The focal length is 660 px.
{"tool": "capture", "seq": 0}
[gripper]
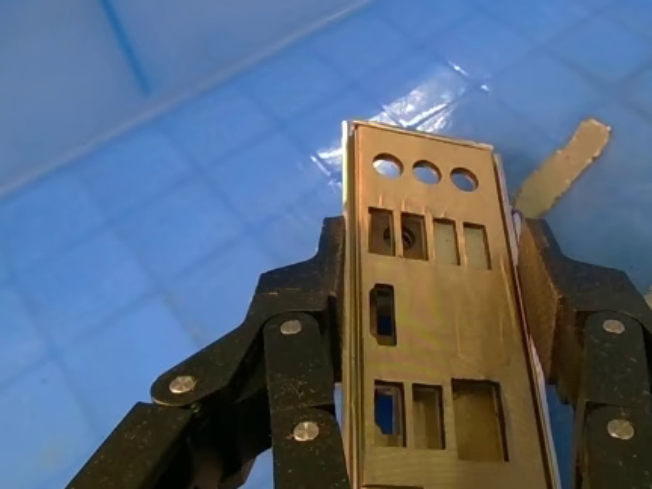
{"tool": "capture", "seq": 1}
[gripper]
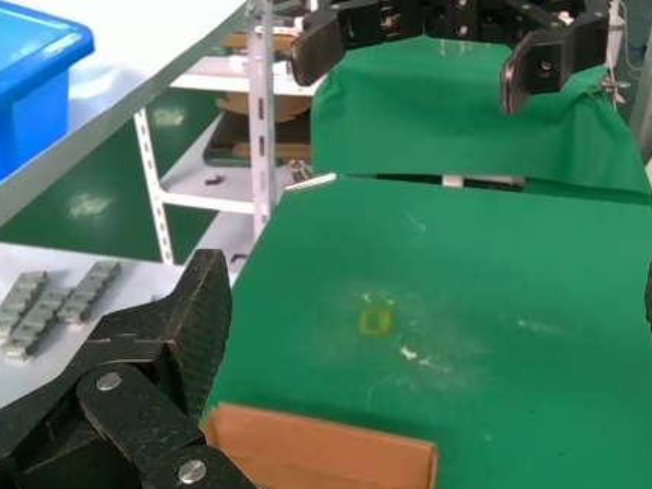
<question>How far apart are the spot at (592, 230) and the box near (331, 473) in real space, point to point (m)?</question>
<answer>approx 0.491 m</answer>
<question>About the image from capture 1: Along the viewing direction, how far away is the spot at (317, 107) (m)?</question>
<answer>Roughly 1.463 m.</answer>
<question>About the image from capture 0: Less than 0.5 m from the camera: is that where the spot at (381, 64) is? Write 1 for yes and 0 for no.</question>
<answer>1</answer>
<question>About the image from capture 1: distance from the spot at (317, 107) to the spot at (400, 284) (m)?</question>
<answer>That's roughly 0.816 m.</answer>
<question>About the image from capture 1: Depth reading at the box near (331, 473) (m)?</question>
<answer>The depth is 0.537 m.</answer>
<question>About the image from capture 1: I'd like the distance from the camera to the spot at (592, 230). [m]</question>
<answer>Somewhere near 0.825 m.</answer>
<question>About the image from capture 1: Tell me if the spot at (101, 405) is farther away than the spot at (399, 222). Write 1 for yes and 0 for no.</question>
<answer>0</answer>
